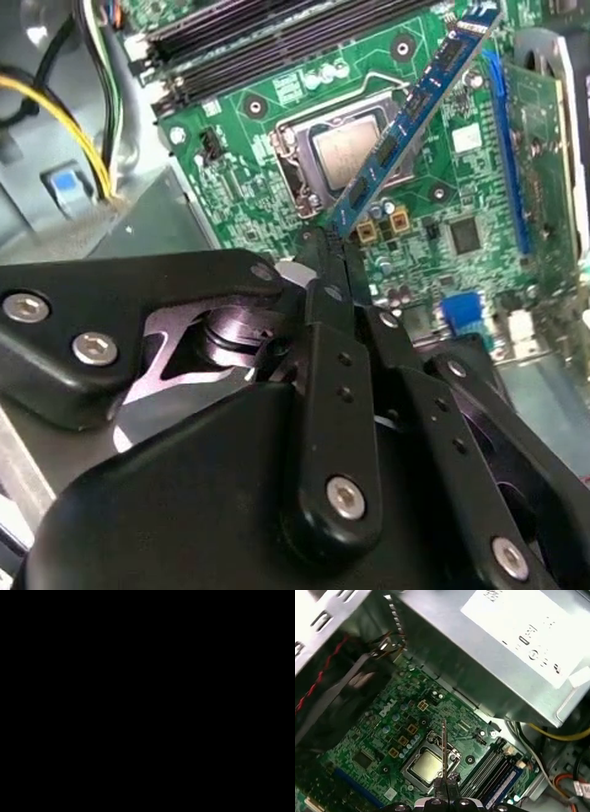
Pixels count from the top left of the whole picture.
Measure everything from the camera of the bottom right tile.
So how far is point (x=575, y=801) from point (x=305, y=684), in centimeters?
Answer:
about 29.2 cm
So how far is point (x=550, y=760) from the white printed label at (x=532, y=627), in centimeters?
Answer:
about 21.7 cm
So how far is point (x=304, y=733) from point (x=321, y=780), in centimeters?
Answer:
about 12.4 cm
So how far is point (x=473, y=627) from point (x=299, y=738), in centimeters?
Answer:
about 12.5 cm
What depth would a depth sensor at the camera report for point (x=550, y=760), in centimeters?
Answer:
about 29.5 cm
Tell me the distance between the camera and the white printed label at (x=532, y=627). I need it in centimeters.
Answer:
about 14.0 cm
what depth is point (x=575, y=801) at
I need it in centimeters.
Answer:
about 25.3 cm
